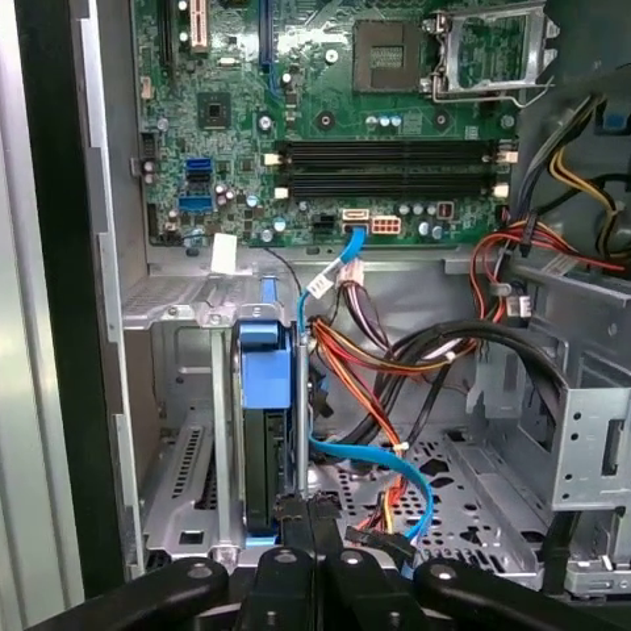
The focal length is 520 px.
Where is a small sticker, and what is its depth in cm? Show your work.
Location: (225, 243)
Edges: (223, 274), (225, 234)
Size in pixels = √((225 − 223)² + (274 − 234)²) = 40 px
True size ≈ 2.4 cm
Depth = focal length × true size / size in pixels = 520 × 2.4 / 40 = 31.2 cm
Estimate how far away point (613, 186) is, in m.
0.356
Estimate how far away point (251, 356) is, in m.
0.227
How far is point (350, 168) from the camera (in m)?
0.341
